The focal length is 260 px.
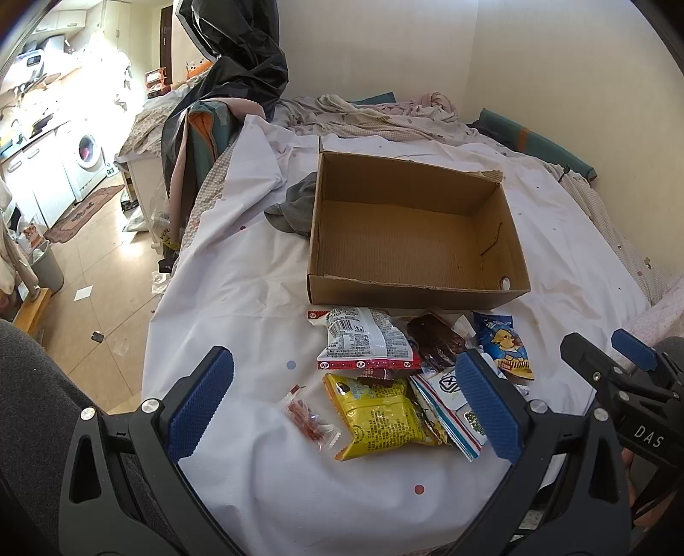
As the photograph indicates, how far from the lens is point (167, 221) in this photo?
60.1 centimetres

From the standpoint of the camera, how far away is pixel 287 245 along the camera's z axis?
1.341 ft

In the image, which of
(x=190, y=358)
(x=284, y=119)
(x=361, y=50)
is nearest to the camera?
(x=190, y=358)

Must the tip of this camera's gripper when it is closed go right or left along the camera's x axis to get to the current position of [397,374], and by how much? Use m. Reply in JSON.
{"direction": "right", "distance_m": 0.052}

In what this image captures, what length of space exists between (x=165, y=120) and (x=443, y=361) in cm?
93.6

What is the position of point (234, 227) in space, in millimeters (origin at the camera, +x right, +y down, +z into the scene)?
(-190, -80, 425)

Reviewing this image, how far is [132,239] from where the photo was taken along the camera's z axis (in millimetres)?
1114

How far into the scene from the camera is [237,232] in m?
0.421

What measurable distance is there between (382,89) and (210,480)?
1.985 m

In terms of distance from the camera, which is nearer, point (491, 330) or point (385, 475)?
point (385, 475)

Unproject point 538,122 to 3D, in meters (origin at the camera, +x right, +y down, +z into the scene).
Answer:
(1.120, -0.867, 1.007)

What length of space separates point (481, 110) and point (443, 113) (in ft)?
1.832

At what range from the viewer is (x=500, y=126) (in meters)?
1.182

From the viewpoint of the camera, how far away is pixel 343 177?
0.364 meters

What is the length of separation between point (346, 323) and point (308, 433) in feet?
0.371

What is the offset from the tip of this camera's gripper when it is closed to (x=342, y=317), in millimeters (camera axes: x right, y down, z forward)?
(-1, 8, 128)

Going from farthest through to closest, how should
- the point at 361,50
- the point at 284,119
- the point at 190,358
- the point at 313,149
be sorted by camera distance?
1. the point at 361,50
2. the point at 284,119
3. the point at 313,149
4. the point at 190,358

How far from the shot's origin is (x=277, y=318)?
307 mm

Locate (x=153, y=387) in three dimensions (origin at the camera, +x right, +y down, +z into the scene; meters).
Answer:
(-0.222, 0.132, 0.227)

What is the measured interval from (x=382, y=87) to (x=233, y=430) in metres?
1.927

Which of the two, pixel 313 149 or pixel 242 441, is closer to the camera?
pixel 242 441

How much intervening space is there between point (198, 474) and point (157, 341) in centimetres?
18.1

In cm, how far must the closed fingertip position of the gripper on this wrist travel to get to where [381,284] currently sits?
13.5

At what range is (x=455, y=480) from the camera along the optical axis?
6.94 inches

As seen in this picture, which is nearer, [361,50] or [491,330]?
[491,330]

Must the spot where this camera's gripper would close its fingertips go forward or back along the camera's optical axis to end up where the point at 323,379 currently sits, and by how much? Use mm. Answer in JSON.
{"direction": "forward", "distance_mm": 106}

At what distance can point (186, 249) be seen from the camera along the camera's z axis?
0.360m
